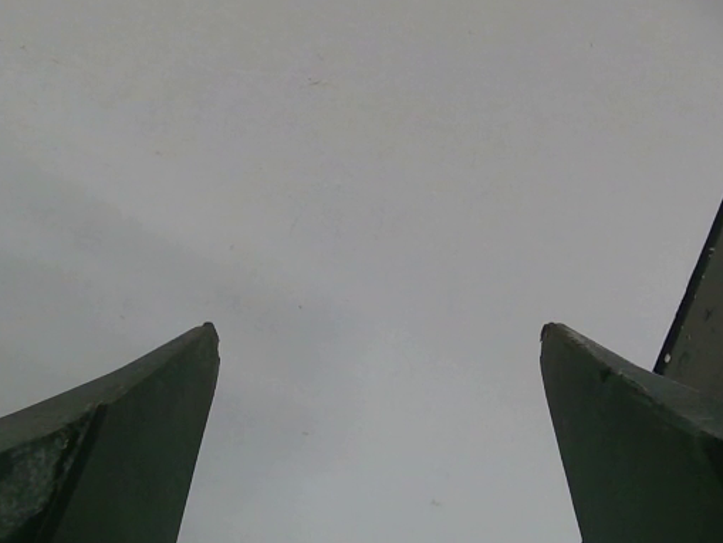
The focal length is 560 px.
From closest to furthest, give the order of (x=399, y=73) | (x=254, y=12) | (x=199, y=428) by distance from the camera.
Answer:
(x=199, y=428)
(x=254, y=12)
(x=399, y=73)

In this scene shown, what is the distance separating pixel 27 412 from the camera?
93 millimetres

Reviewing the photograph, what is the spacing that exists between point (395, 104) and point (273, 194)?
79 millimetres

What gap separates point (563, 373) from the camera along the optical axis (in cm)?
13.0

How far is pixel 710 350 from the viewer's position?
0.337 m

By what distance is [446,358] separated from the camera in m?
0.284

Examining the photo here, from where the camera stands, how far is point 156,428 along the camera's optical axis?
0.111 m

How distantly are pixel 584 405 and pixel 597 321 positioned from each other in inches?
8.58

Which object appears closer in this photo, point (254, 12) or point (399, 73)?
point (254, 12)

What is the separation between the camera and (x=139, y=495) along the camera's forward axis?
10.4cm

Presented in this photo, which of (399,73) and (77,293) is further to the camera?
(399,73)

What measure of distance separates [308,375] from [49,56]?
0.177 metres

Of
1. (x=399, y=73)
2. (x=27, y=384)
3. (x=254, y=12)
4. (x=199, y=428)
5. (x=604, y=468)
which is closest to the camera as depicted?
(x=604, y=468)

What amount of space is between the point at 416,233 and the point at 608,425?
0.613 ft

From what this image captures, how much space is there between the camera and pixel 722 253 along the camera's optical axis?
13.60 inches

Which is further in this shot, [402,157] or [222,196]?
[402,157]

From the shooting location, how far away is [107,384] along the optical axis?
10.6 centimetres

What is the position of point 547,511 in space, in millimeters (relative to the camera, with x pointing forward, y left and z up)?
(299, -103, -132)

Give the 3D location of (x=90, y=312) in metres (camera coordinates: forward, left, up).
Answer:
(0.237, 0.114, -0.017)

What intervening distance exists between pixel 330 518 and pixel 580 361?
0.184m

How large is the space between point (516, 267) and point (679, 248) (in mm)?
121

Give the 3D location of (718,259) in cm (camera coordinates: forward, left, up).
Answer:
(34.4, -22.9, 0.8)

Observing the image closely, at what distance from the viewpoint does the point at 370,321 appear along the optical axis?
0.895 feet
